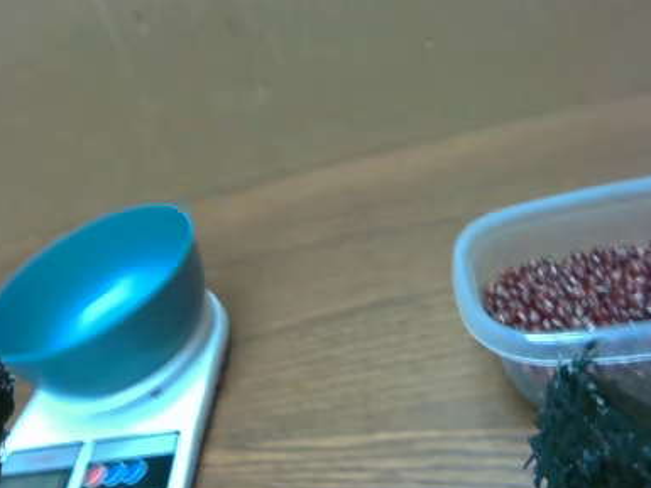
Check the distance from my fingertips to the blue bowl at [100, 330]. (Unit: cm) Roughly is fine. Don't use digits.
Twenty-six centimetres.
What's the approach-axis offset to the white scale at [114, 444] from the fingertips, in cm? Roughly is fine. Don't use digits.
Eighteen centimetres.
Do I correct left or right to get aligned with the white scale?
Left.
